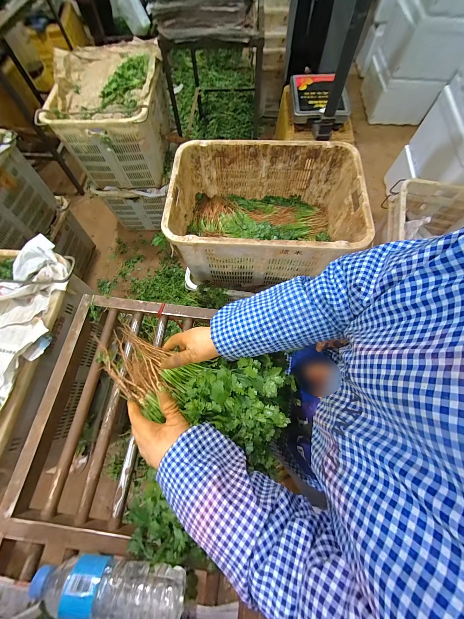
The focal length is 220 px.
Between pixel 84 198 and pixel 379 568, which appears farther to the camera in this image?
pixel 84 198

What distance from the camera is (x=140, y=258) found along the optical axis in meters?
1.53

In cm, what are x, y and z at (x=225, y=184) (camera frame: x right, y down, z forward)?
(-3.1, -56.7, 101.3)

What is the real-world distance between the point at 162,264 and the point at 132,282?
0.746 ft

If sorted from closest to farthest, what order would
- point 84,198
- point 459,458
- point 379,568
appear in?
point 459,458, point 379,568, point 84,198

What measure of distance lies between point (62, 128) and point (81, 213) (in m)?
0.83

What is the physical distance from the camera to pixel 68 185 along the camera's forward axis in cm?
188.1

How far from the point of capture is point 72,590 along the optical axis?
0.32 meters

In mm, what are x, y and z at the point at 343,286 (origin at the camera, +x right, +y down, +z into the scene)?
(156, -32, 312)

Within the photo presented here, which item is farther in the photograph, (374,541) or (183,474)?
(183,474)

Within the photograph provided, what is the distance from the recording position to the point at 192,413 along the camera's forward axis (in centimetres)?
36.4

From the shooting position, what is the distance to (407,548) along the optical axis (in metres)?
0.15

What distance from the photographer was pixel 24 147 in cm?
185.1

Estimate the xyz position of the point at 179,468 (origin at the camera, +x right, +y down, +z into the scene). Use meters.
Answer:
(-0.073, 0.220, 0.310)

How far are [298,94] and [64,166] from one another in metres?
1.63

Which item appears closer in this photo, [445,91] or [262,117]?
[445,91]

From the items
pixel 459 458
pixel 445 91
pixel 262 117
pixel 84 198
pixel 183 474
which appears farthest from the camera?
pixel 262 117

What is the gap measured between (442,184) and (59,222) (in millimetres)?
2060

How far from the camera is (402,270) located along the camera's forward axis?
0.784 feet

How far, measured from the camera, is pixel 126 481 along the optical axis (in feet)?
1.31

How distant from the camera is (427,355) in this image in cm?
16.6

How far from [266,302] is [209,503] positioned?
279mm

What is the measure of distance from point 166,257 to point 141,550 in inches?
56.12
